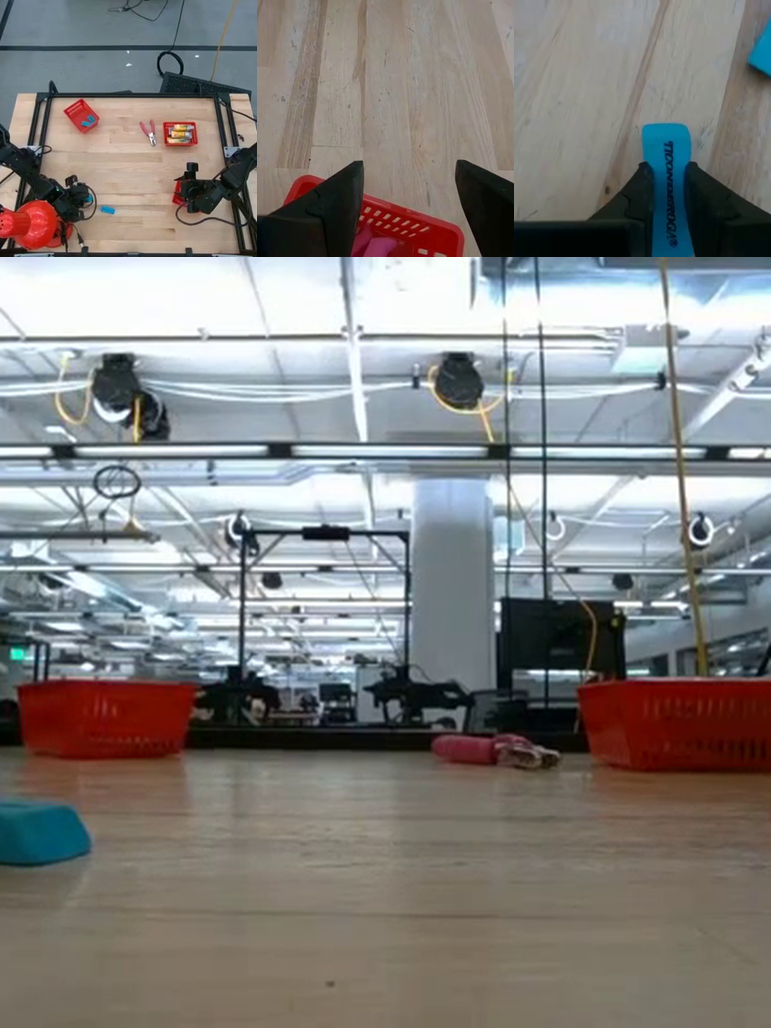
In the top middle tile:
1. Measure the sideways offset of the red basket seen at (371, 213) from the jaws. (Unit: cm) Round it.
left: 2 cm
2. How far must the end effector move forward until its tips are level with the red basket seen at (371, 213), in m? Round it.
roughly 0.03 m
